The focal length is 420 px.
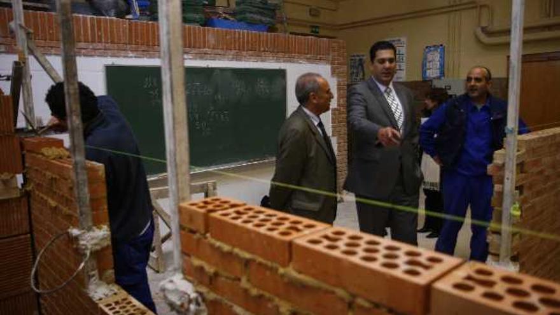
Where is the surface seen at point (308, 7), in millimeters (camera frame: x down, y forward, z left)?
(-2878, 8062, -557)

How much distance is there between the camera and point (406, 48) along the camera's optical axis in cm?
769

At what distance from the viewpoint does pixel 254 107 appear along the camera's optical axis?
540cm

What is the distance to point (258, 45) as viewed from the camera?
5.30m

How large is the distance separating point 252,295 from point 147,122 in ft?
11.8

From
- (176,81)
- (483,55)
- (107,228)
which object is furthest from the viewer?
(483,55)

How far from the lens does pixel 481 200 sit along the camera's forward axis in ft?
10.3

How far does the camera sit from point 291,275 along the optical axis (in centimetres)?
114

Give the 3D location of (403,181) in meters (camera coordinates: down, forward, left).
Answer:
(0.15, 2.73, -0.80)

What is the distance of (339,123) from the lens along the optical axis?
635 centimetres

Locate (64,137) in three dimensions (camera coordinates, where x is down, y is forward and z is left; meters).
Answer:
(-0.19, 3.97, 2.04)

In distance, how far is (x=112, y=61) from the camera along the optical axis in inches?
163

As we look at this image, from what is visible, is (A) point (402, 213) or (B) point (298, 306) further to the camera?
(A) point (402, 213)

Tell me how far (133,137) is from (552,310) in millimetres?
2191

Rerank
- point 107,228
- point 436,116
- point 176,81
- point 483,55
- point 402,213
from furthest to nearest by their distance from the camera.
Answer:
point 483,55 > point 436,116 > point 402,213 > point 107,228 > point 176,81

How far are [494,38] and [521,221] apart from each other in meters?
4.87

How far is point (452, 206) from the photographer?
129 inches

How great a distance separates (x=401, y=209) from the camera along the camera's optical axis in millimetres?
2721

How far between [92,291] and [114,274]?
0.27 m

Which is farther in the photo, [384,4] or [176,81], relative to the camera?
[384,4]

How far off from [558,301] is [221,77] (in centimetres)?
450

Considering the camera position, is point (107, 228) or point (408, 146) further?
point (408, 146)

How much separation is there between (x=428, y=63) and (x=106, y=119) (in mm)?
6327
